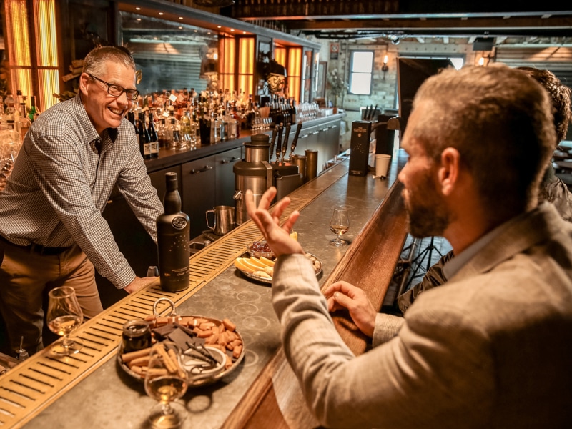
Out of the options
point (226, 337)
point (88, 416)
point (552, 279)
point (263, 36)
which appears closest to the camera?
point (552, 279)

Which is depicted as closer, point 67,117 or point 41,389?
point 41,389

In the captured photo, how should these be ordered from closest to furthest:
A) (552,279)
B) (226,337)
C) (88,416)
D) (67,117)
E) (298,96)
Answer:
1. (552,279)
2. (88,416)
3. (226,337)
4. (67,117)
5. (298,96)

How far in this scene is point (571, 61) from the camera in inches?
476

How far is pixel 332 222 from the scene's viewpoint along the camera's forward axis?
6.92 feet

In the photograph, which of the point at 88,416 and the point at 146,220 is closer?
the point at 88,416

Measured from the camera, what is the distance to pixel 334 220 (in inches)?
82.8

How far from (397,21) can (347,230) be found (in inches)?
263

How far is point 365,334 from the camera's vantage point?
148 cm

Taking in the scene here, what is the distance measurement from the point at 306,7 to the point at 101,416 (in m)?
6.07

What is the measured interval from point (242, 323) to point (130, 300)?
0.42 meters

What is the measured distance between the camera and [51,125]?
2043 millimetres

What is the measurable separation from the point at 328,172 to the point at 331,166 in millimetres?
438

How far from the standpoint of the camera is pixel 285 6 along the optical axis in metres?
6.27

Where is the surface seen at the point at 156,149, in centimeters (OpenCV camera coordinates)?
(-106, -53, 386)

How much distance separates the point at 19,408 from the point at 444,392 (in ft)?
2.92

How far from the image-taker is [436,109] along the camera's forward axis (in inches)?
38.1

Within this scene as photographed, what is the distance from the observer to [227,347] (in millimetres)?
1244

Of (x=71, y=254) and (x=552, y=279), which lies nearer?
(x=552, y=279)

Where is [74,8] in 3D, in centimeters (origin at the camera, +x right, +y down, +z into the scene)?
(-164, -160, 366)

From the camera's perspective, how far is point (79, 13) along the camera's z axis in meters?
3.70

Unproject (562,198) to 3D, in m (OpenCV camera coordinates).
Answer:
(1.11, -0.06, 1.93)

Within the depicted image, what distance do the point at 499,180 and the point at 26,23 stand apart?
13.1 ft
